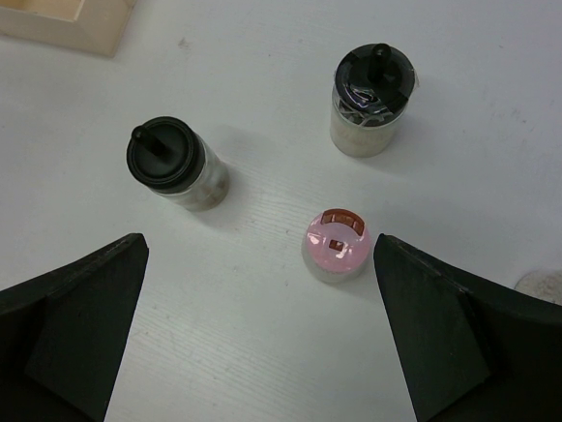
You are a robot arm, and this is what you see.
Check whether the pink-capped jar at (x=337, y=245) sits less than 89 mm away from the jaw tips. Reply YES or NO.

NO.

